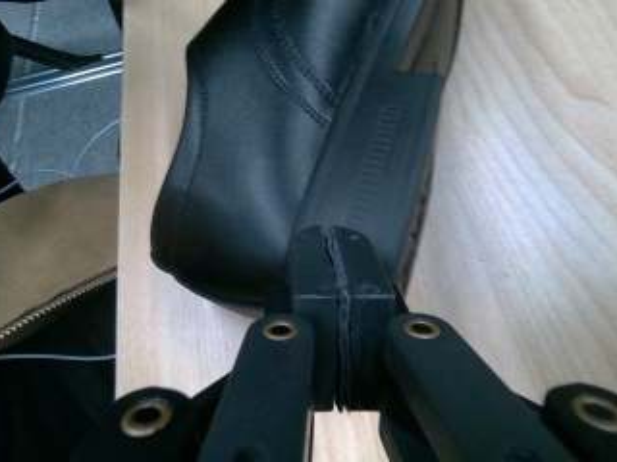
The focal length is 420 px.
Q1. Report the depth value at pixel x=251, y=360. [millimeters] Tell me briefly.
A1. 62 millimetres.

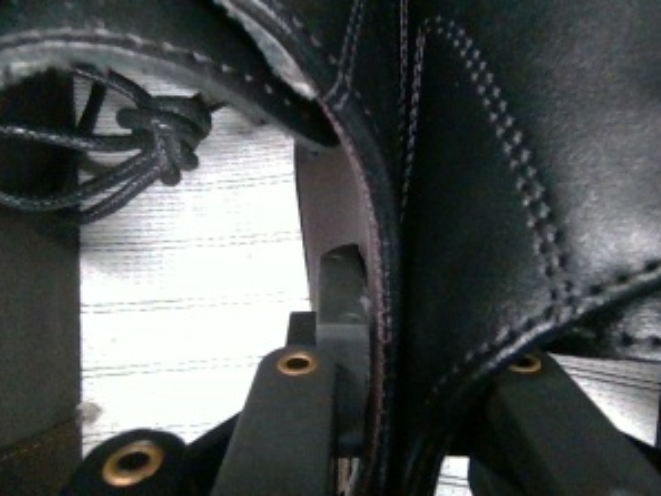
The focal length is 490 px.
Q2. Report the depth value at pixel x=575, y=127. [millimeters] Tell me briefly.
A2. 65 millimetres.

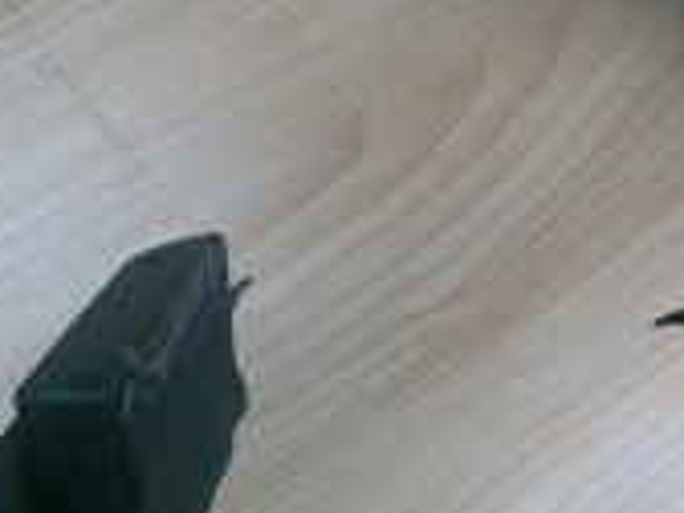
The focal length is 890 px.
Q3. Report the depth value at pixel x=405, y=177. [millimeters] Tell me briefly.
A3. 280 millimetres.

